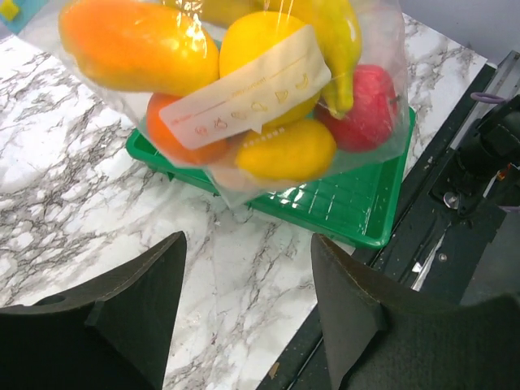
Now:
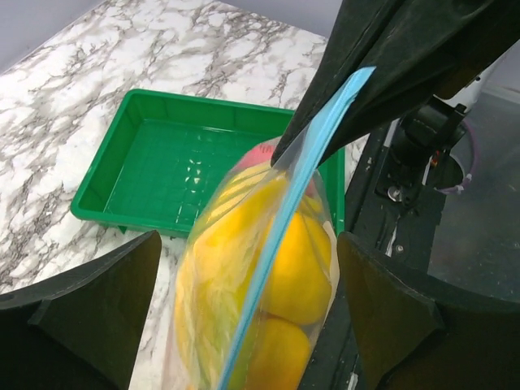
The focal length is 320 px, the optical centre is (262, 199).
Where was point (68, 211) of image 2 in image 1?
[122, 148]
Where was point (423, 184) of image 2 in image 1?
[484, 196]
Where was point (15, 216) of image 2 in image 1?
[72, 142]
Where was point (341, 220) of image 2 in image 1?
[391, 215]
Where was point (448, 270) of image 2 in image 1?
[490, 292]
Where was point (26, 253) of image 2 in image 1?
[78, 180]
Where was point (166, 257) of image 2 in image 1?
[205, 213]
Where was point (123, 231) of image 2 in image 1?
[170, 178]
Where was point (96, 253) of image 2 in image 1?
[141, 193]
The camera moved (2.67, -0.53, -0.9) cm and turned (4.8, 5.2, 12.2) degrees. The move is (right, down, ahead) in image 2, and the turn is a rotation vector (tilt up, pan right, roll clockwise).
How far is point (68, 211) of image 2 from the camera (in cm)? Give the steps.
Match in image 1: (122, 148)
Lens distortion: small
Corrected for the turn = (122, 148) rotated by (-4.8, -5.2, -12.2) degrees = (82, 208)
Disparity in x = 82 - 68 = 14 px
Pixels from centre = 82 - 262 = -180 px
Depth = (focal length * move right - pixels from centre * move ahead) / disparity = (320 * 2.67 - (-180) * (-0.9)) / 14 = (854.4 - 162) / 14 = 692.4 / 14 = 49.5 cm
